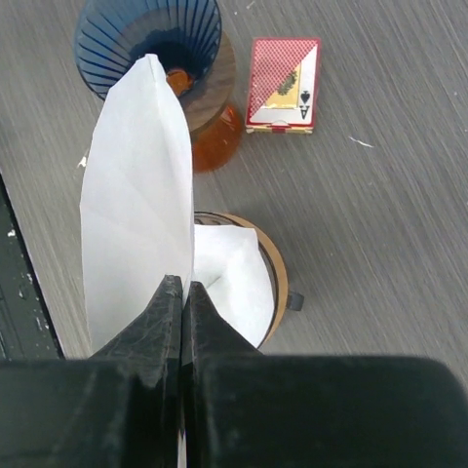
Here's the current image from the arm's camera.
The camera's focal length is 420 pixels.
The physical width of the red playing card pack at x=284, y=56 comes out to 2.5 inches.
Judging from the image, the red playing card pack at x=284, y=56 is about 3.7 inches long.
